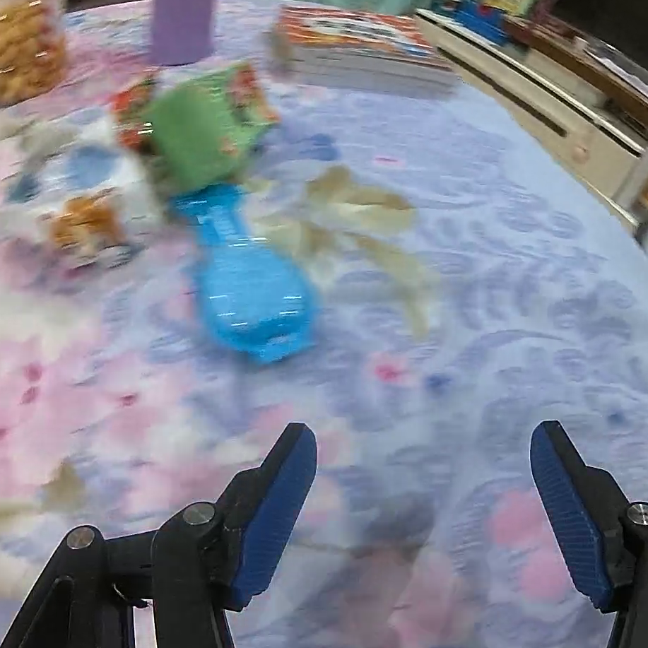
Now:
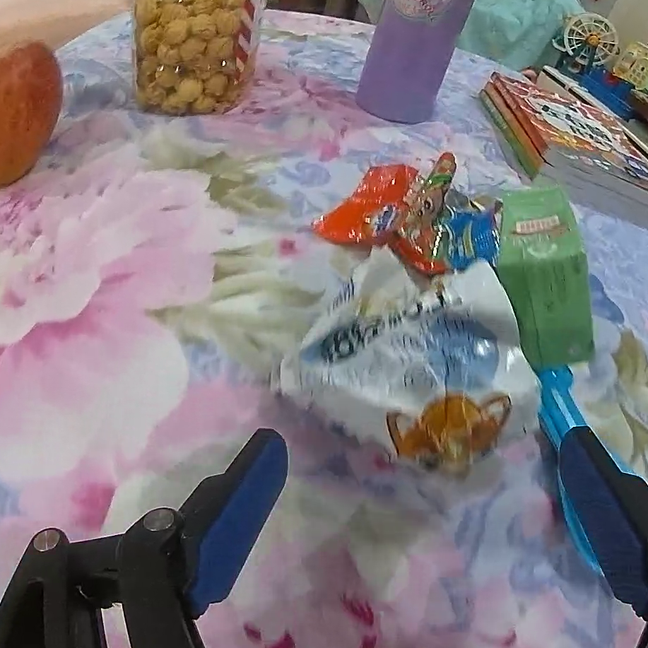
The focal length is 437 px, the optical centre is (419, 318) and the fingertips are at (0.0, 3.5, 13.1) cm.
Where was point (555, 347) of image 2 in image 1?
[198, 169]
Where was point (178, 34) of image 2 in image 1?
[0, 44]
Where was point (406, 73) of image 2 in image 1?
[178, 25]
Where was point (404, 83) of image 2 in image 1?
[179, 34]
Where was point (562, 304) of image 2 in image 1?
[185, 129]
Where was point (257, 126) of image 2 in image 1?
[63, 96]
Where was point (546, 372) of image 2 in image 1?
[210, 194]
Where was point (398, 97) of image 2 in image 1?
[177, 45]
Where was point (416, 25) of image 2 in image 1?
out of view
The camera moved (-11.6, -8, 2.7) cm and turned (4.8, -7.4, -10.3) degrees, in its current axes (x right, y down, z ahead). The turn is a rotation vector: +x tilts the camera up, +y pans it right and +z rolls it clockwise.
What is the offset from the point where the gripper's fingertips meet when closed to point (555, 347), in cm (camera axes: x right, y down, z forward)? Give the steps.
Match in image 1: (198, 169)
Lens distortion: too large to triangulate
Estimated depth ≈ 15.9 cm
Right of the camera ≈ 5.1 cm
Down from the camera ≈ 1.1 cm
From the fingertips = (right, down, depth) − fingertips = (5.1, 1.1, 15.9) − (0.0, 3.5, 13.1) = (5.1, -2.4, 2.8) cm
Between the fingers? no
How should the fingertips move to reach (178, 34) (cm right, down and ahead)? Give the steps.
Match in image 1: (0, 44)
Lens distortion: too large to triangulate
Estimated depth ≈ 19.4 cm
Right of the camera ≈ -14.7 cm
Down from the camera ≈ -17.3 cm
From the fingertips = (right, down, depth) − fingertips = (-14.7, -17.3, 19.4) − (0.0, 3.5, 13.1) = (-14.7, -20.8, 6.3) cm
Between the fingers? no
